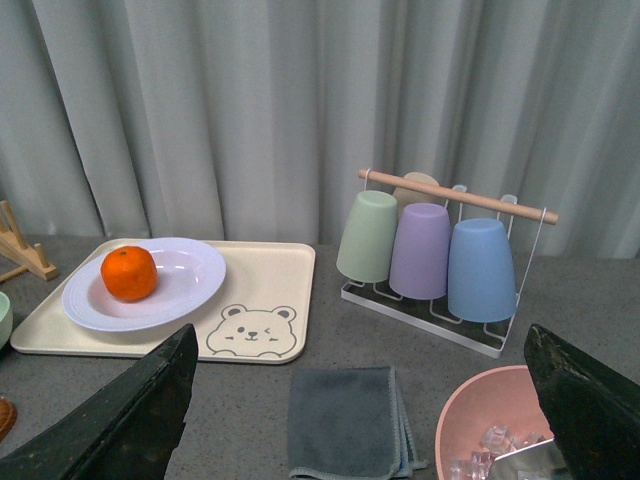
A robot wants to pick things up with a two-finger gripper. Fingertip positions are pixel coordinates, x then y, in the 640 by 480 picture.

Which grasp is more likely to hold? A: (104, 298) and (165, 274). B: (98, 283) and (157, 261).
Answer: B

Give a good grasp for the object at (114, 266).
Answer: [[98, 283], [159, 263]]

